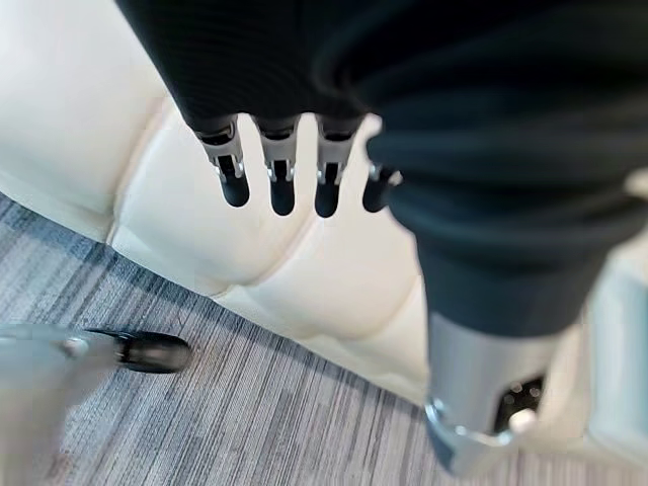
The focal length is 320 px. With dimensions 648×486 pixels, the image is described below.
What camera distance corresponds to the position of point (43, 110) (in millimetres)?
258

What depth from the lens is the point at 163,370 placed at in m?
0.581

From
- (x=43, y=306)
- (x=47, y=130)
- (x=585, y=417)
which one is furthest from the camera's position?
(x=585, y=417)

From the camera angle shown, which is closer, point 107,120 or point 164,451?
point 107,120

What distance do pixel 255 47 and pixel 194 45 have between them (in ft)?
0.039

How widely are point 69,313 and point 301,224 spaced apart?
449mm

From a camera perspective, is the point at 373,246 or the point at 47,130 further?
the point at 373,246

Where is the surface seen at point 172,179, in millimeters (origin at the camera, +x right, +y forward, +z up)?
(-151, 305, 78)

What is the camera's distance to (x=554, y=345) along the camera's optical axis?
0.057 m

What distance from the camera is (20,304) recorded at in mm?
496

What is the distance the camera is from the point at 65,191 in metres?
0.304

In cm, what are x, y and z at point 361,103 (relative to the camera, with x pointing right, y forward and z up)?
(0.6, 6.1, 3.0)

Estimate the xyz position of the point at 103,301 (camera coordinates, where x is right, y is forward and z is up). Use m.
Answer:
(-0.395, 0.557, -0.070)

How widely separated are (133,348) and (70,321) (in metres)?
0.105

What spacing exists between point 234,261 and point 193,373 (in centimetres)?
37.3

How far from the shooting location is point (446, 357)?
0.211 feet

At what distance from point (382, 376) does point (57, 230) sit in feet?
2.165

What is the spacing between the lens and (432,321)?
0.064m

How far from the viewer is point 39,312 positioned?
1.665 feet

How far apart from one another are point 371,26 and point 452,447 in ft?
0.275

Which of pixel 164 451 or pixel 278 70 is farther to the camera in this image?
pixel 164 451

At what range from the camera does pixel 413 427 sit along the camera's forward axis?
0.957 m

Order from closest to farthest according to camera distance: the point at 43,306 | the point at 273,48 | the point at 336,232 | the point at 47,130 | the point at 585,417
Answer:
the point at 273,48 < the point at 47,130 < the point at 336,232 < the point at 43,306 < the point at 585,417
